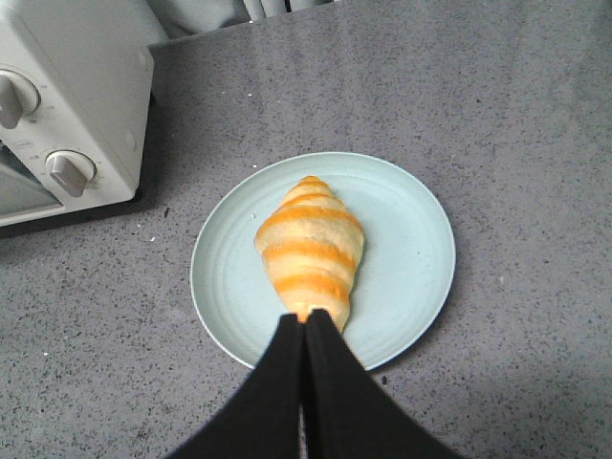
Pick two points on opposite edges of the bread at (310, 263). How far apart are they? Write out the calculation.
Actual span ≈ 8.0 cm
Edges: (277, 292), (359, 223)
Apparent span = √((359 − 277)² + (292 − 223)²) = 107 px
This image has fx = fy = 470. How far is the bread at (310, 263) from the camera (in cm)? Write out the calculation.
Distance from the camera = focal length × actual span ÷ apparent span = 470 × 8.0 ÷ 107 = 35.1 cm
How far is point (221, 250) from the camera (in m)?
0.39
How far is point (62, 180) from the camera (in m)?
0.36
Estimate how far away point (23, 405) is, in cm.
34.7
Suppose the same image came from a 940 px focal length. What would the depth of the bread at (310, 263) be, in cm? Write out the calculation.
Distance from the camera = focal length × actual span ÷ apparent span = 940 × 8.0 ÷ 107 = 70.3 cm
